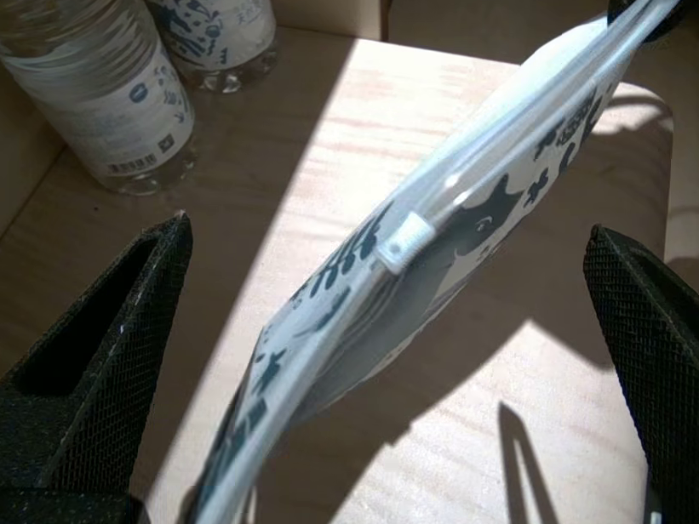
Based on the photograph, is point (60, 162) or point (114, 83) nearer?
point (114, 83)

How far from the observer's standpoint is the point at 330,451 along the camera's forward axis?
0.807ft

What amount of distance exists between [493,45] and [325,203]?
1.247 m

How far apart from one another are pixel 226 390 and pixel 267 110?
0.175 metres

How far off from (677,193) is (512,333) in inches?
43.05

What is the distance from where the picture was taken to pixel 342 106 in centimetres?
34.0

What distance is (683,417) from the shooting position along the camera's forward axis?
89 mm

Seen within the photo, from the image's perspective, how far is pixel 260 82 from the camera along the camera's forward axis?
13.96 inches

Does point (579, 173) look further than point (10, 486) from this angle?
Yes

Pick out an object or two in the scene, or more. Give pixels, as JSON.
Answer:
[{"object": "bag", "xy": [310, 316]}, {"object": "white zip slider", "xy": [406, 242]}]

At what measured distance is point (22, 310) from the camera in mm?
288

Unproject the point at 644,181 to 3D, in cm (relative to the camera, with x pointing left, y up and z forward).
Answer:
(-16.1, 4.4, 30.3)

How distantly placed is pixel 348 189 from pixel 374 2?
0.124 m

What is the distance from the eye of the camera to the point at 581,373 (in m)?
0.254

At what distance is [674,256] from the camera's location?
43.30 inches

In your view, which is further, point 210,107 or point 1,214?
point 210,107

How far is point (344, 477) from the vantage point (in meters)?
0.240

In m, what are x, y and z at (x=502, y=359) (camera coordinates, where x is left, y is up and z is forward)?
(-0.071, -0.045, 0.259)
